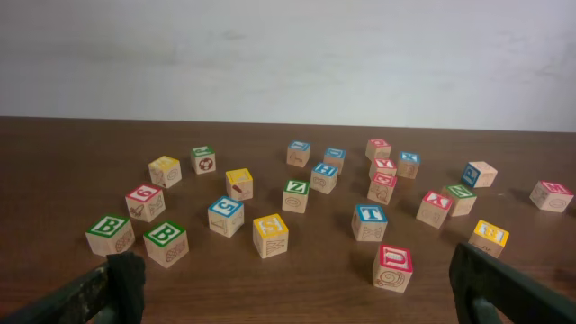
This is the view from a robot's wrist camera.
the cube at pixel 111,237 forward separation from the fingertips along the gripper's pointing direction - 15.0 cm.
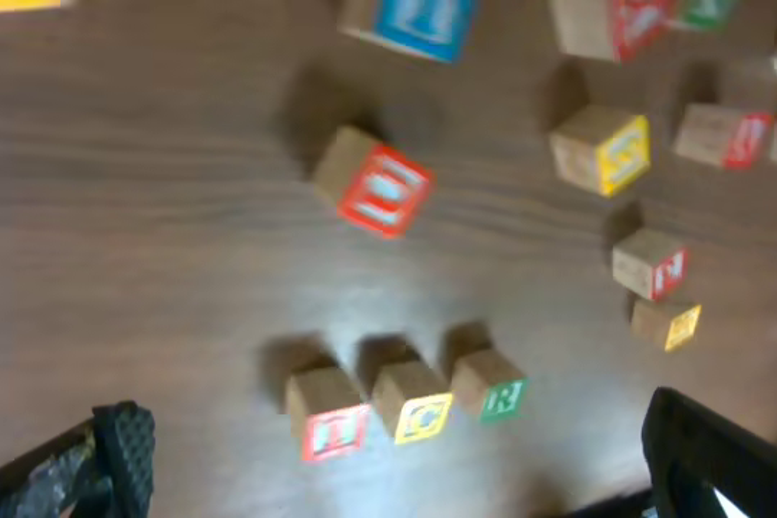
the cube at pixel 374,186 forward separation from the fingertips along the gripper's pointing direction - 9.5 cm.
